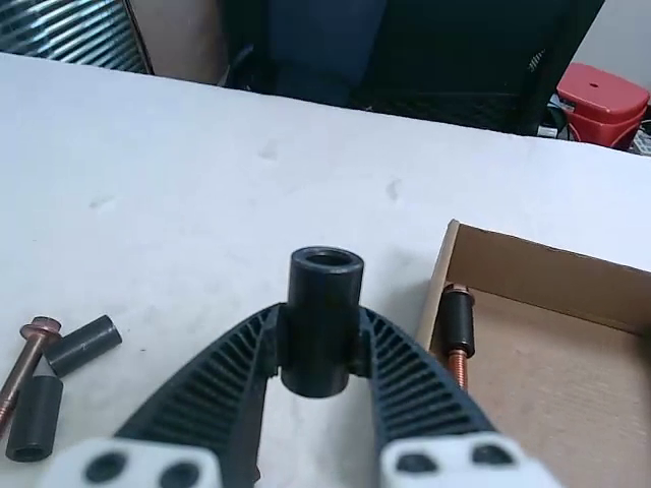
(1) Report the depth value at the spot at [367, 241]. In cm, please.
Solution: 32.9 cm.
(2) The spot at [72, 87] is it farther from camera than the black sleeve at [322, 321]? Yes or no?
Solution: yes
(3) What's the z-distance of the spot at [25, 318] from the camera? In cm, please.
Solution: That's 27.0 cm.
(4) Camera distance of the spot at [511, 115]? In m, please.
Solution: That's 0.731 m.
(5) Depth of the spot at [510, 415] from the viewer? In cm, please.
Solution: Somewhere near 23.8 cm.
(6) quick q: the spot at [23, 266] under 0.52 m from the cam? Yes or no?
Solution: yes
